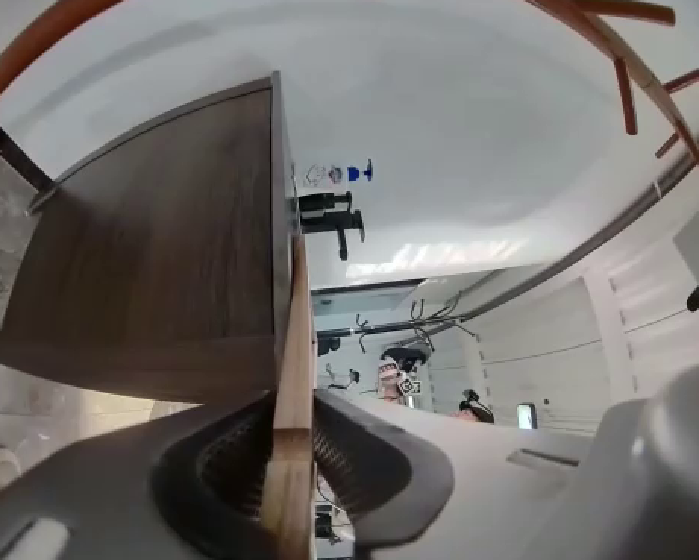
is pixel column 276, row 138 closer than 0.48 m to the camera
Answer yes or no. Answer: yes
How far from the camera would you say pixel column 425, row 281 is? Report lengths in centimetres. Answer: Around 215 cm.
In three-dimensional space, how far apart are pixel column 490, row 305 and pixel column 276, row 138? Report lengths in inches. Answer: Looks like 110 in.
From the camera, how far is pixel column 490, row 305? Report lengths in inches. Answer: Somewhere near 96 in.
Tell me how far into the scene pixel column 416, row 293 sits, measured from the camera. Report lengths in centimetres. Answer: The depth is 245 cm.
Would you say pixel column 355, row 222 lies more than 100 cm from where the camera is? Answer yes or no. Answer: no
